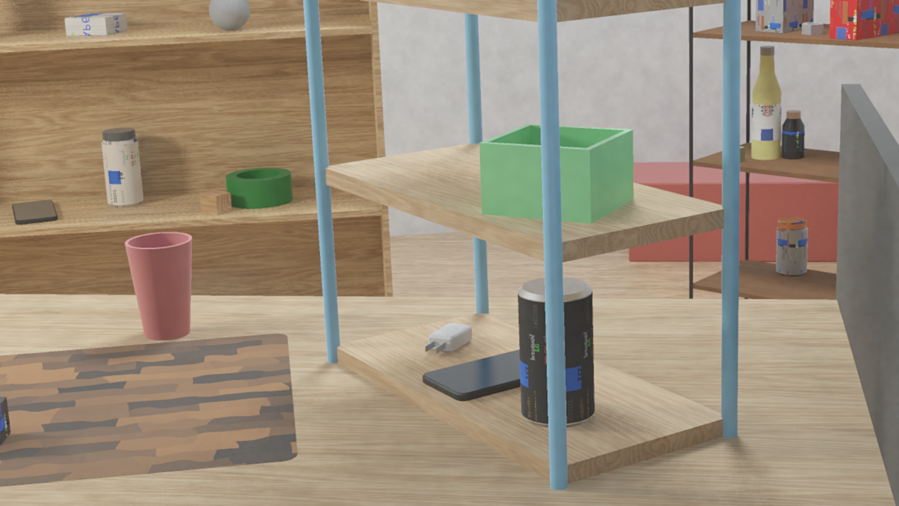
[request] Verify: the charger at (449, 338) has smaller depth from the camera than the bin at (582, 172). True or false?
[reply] False.
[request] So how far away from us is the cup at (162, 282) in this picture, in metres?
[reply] 1.65
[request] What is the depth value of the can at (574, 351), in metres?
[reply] 1.30
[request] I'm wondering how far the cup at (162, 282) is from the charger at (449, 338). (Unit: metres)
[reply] 0.34
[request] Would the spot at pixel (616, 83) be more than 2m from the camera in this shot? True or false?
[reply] True.
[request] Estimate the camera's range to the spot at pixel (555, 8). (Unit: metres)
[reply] 1.14
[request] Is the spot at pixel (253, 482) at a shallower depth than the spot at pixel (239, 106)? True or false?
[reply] True.
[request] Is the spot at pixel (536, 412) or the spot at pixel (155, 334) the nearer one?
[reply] spot at pixel (536, 412)
